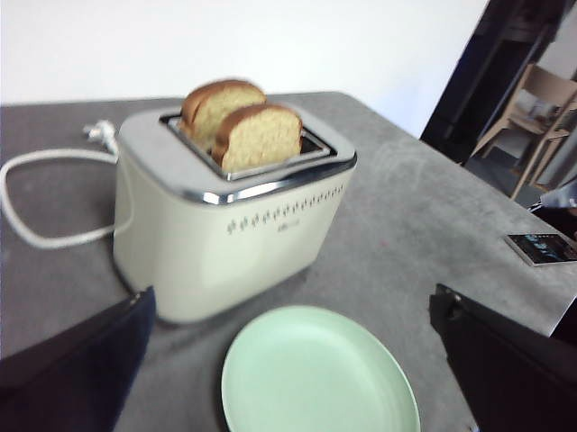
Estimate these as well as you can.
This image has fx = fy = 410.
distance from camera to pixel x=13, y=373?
0.080 m, roughly.
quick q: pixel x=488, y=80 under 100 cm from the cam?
nope
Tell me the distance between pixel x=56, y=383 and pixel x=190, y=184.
I'd say 0.267 m.
